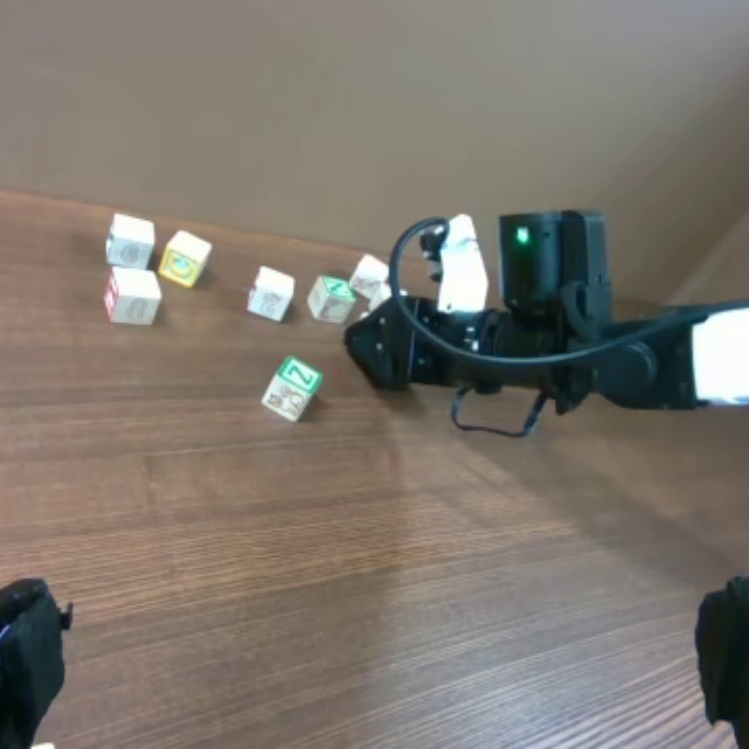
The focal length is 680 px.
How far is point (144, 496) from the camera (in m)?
0.39
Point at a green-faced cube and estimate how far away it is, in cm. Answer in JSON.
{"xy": [331, 300], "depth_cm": 60.4}
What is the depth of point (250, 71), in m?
0.56
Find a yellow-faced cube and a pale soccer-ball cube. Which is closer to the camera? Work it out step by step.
Yellow-faced cube: at (188, 248), depth ≈ 54.4 cm
Pale soccer-ball cube: at (132, 294), depth ≈ 47.4 cm
Comparison: 47.4 < 54.4
Closer: pale soccer-ball cube
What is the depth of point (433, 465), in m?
0.54
